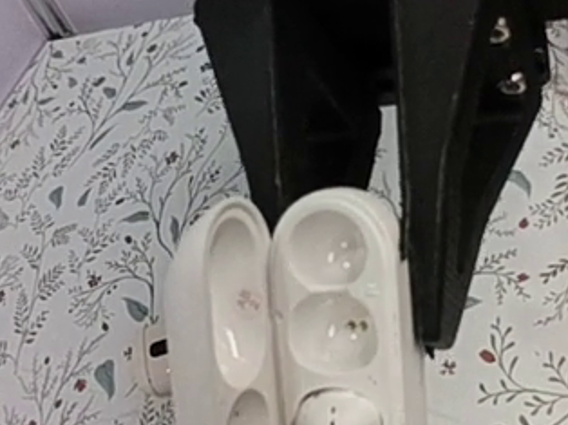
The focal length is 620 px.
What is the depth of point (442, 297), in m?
0.108
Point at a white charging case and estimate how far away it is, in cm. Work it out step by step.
Pixel: (293, 317)
Opposite edges: (172, 379), (421, 358)
Apparent span = √((421 - 172)² + (379 - 358)²) = 250 px
Actual span ≈ 4.3 cm
Depth = focal length × actual span / apparent span = 620 × 4.3 / 250 = 10.7 cm
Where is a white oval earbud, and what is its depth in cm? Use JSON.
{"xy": [337, 422], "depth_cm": 9.5}
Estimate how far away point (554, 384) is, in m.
0.349
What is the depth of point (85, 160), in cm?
60.1
